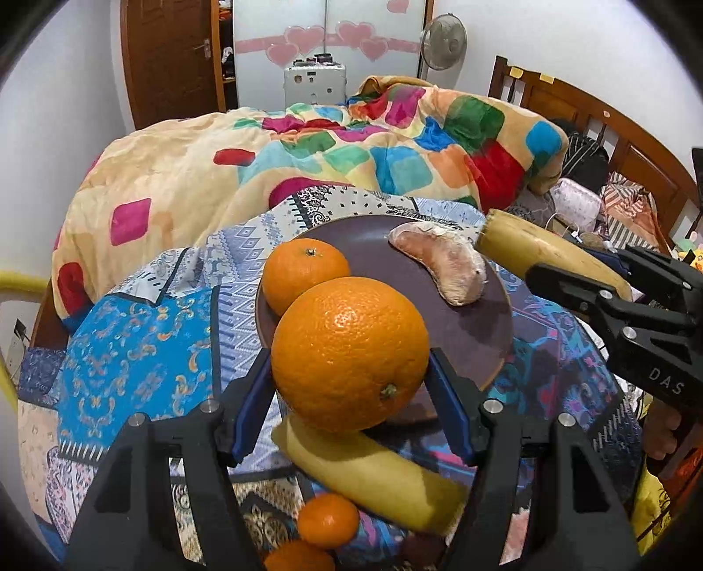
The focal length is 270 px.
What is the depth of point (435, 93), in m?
0.576
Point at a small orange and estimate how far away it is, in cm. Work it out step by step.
Position in the image: (298, 264)
Edges: (262, 290), (334, 247)
Apparent size = √((334 - 262)² + (290 - 247)²) = 84 px
Real size ≈ 5.6 cm
Distance from the camera = focal length · real size / apparent size = 270 · 5.6 / 84 = 18.0 cm
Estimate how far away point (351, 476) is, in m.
0.106
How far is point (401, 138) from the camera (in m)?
0.549
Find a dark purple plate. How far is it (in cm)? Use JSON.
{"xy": [474, 336], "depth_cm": 18.3}
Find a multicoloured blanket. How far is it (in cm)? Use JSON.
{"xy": [172, 183], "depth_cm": 37.4}
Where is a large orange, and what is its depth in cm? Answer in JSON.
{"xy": [350, 348], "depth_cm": 8.4}
